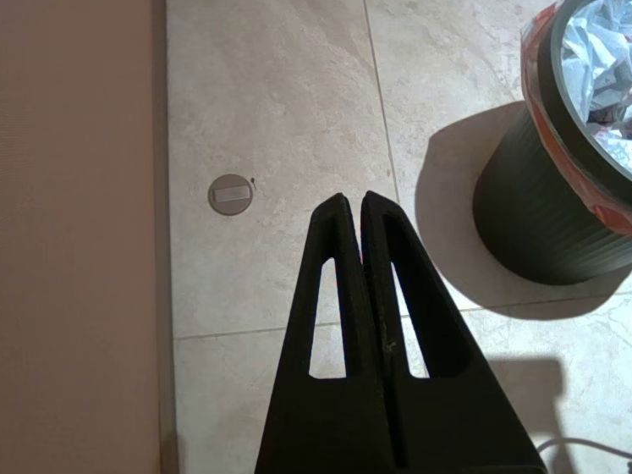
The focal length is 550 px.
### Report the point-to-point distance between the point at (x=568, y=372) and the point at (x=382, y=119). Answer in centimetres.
approximately 40.9cm

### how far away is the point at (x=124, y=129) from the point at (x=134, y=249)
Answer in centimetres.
approximately 12.3cm

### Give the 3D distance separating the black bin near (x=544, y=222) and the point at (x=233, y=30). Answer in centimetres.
approximately 54.1cm

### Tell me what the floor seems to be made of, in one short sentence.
The floor seems to be made of stone or ceramic tiles.

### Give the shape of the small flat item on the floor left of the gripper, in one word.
Round

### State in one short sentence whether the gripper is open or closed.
The gripper looks closed, or very nearly so.

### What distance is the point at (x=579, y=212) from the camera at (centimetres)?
approximately 49.7cm

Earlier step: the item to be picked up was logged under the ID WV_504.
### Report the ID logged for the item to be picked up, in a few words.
WV_504

